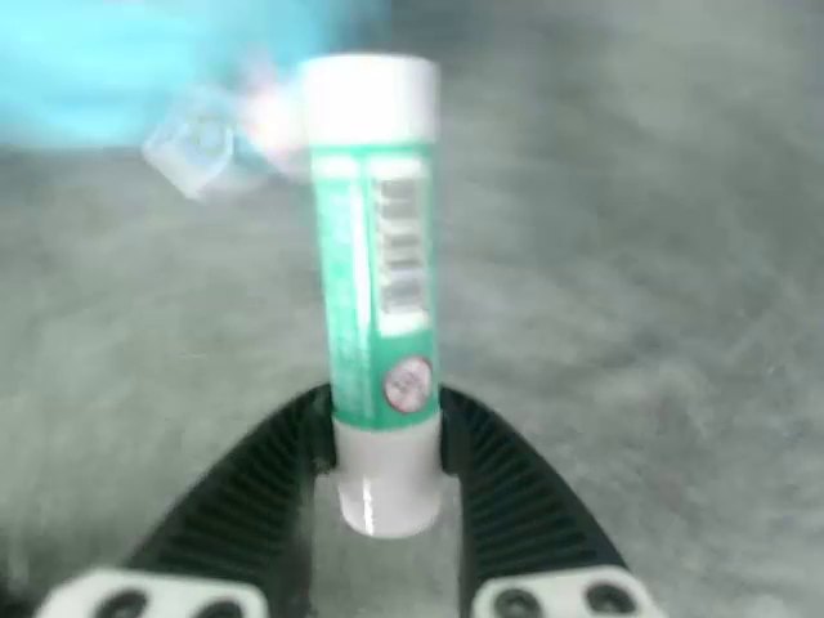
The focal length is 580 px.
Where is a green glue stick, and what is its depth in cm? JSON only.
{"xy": [370, 103], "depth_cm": 9.4}
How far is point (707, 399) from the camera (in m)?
0.21
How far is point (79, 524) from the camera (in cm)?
22.6
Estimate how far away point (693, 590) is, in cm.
24.3
